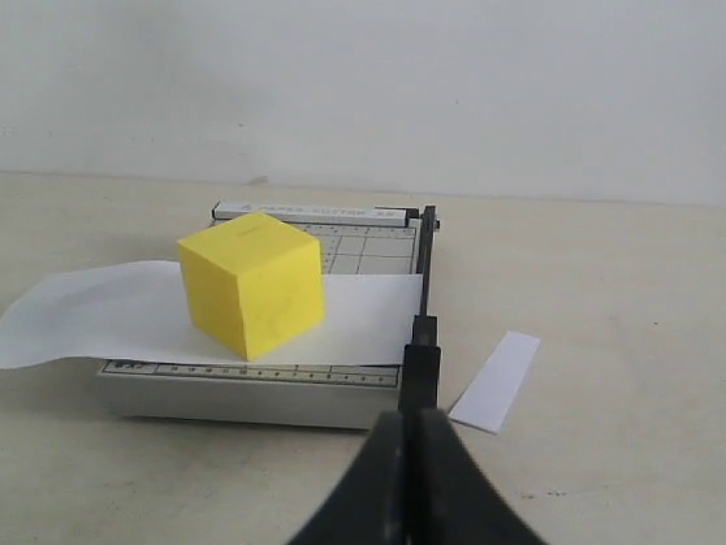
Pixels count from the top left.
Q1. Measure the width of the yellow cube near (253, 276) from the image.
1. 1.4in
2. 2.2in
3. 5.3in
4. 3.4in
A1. 4

